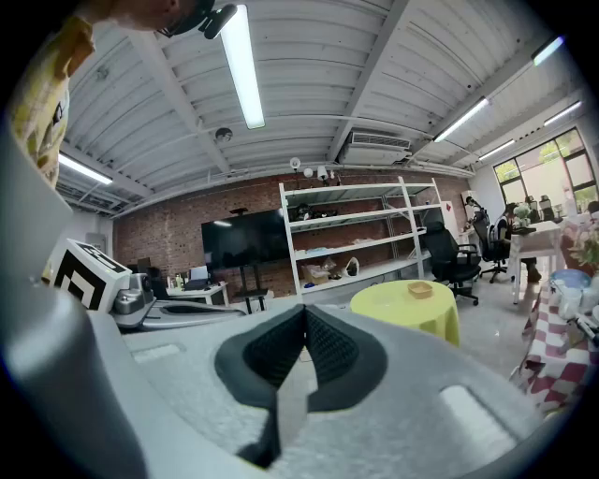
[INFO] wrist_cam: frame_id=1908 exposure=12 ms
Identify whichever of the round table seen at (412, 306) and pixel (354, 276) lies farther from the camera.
pixel (354, 276)
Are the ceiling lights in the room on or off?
Switched on
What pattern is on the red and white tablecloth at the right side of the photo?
Checkered
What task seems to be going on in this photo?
A hand-held gripper with nothing in its grasp seems to be being moved or set up in a workshop-like room.
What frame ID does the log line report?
The log line reports frame ID 1908.
